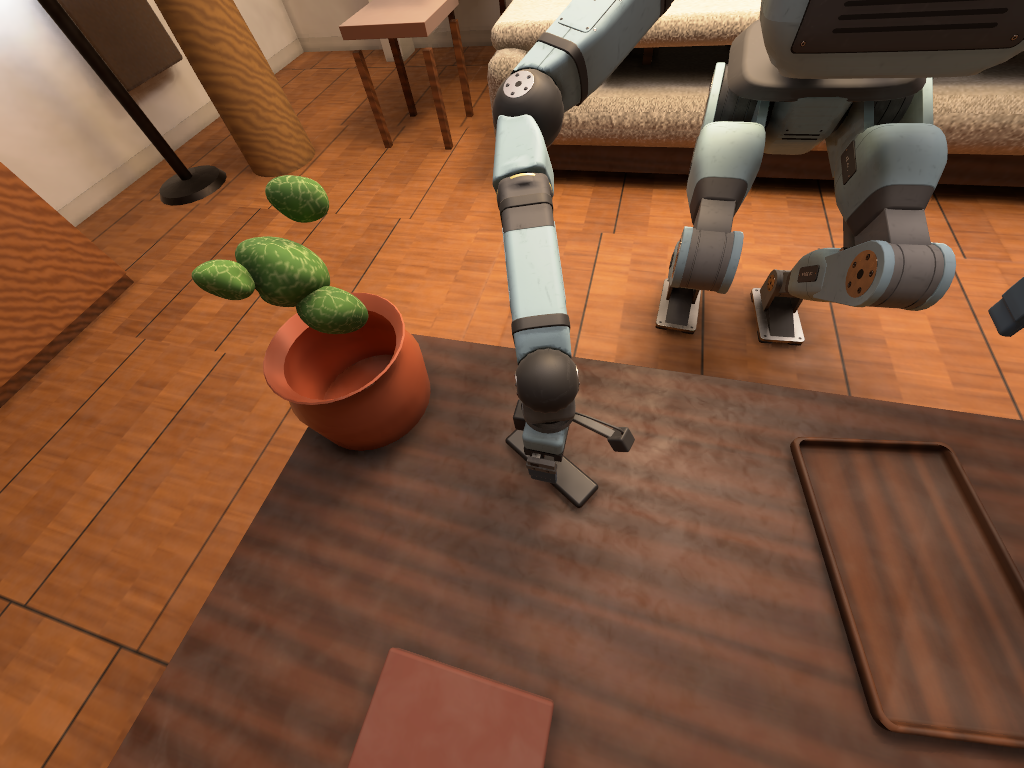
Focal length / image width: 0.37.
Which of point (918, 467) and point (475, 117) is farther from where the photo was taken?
point (475, 117)

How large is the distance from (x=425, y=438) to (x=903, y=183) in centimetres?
104.2

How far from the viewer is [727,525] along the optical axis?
598mm

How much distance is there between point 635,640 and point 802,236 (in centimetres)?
161.5

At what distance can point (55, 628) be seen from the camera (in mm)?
1020

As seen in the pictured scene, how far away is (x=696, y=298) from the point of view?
132.3 cm

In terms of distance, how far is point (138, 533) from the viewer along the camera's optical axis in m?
1.138

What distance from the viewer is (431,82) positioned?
191.1 centimetres

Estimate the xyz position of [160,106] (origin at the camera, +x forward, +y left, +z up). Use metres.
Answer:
(2.412, 2.088, 1.648)

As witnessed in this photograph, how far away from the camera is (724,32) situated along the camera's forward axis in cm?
133.1

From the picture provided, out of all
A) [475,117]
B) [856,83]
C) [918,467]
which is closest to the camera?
[918,467]

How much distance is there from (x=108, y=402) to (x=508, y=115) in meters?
1.710

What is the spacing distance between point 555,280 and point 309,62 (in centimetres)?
393.4

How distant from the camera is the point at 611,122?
158.5 cm

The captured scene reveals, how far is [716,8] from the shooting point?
1.339 m

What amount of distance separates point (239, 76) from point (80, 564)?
80.48 inches

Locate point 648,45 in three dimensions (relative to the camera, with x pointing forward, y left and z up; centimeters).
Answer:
(141.9, -47.7, 118.3)

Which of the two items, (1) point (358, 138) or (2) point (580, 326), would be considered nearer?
(2) point (580, 326)

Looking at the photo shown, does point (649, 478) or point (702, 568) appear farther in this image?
point (649, 478)

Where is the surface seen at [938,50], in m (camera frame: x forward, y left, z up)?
(0.596, -0.626, 0.490)

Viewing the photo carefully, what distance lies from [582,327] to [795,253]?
841mm

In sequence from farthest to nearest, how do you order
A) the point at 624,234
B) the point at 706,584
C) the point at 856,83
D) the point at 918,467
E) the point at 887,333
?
the point at 624,234, the point at 887,333, the point at 856,83, the point at 918,467, the point at 706,584

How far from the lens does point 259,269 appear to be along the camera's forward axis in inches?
19.48
